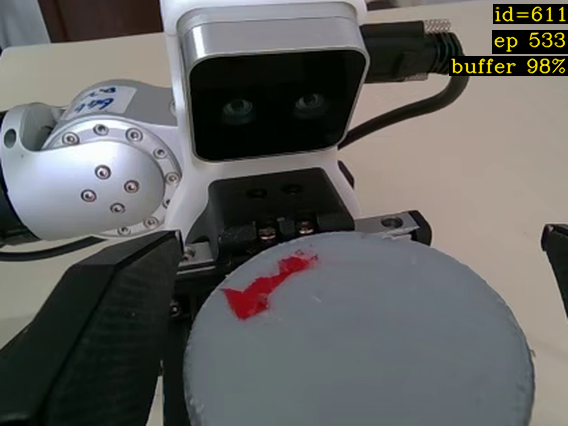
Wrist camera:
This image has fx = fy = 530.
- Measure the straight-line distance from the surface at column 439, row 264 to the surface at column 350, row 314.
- 1.9 centimeters
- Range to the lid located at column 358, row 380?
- 6.8 centimeters
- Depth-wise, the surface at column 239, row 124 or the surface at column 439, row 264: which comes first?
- the surface at column 439, row 264
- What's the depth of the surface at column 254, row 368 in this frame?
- 7.1 centimeters
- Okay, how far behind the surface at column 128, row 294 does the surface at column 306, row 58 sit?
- 4.4 centimeters
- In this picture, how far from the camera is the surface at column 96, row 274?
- 7.6 centimeters
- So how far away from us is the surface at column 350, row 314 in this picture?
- 7.6 centimeters
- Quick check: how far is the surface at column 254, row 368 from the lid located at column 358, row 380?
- 1.4 centimeters
